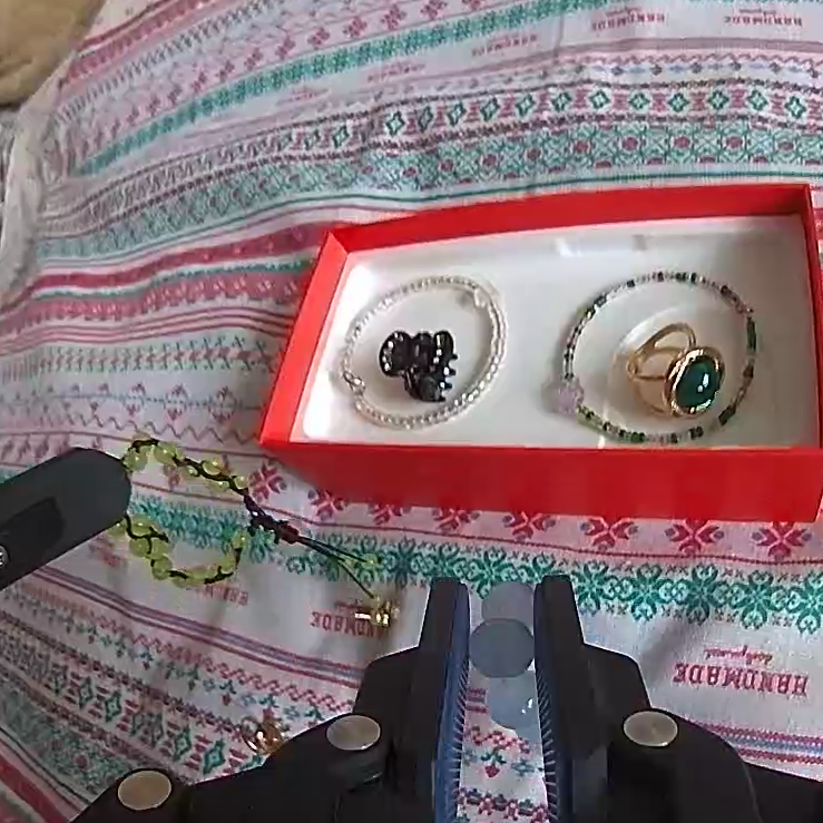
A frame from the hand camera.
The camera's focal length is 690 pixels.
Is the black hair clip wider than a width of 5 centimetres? nope
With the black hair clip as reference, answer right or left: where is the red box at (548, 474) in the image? right
